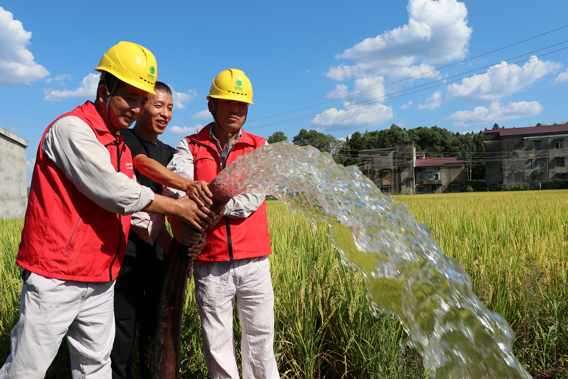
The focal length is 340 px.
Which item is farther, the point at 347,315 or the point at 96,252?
the point at 347,315

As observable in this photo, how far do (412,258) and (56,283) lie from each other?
1.50 meters

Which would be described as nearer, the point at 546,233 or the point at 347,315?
the point at 347,315

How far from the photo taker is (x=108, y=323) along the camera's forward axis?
1472 millimetres

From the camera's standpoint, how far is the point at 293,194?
1831 millimetres

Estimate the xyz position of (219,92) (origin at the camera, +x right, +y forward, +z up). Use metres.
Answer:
(-0.35, 1.84, 0.53)

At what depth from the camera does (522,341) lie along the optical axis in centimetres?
226

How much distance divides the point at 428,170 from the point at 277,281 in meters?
49.0

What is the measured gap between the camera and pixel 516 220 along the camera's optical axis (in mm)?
5207

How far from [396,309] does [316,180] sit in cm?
71

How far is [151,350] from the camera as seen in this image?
5.61 feet

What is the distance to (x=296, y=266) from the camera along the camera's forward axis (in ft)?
9.66

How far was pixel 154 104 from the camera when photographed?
2039mm

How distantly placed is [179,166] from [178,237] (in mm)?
417

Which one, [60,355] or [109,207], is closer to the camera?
[109,207]

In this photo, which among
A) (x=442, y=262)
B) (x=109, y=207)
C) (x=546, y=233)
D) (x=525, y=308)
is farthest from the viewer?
(x=546, y=233)

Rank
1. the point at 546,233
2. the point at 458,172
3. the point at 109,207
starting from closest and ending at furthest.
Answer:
1. the point at 109,207
2. the point at 546,233
3. the point at 458,172

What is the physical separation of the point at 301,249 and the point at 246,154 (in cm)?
193

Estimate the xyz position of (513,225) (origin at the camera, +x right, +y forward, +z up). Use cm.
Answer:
(324, 478, -51)

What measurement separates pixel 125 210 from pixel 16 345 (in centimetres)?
62

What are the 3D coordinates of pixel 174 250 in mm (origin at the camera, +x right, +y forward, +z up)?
(-515, 1590, -288)

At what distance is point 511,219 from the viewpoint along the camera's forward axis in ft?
17.9

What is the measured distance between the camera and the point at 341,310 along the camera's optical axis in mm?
2395
